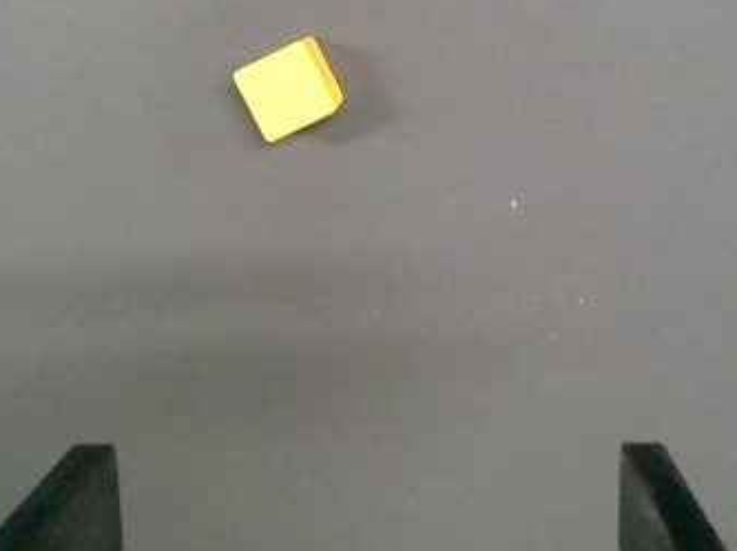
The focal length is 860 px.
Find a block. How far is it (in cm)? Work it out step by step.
Location: (288, 89)
Opposite edges: (272, 53), (309, 126)
Size in pixels = sqrt((309 - 272)^2 + (126 - 53)^2) = 82 px
Real size: about 5.1 cm
Depth = focal length * real size / size in pixels = 860 * 5.1 / 82 = 53.5 cm
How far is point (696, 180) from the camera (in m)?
0.592
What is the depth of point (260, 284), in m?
0.617
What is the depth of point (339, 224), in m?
0.606
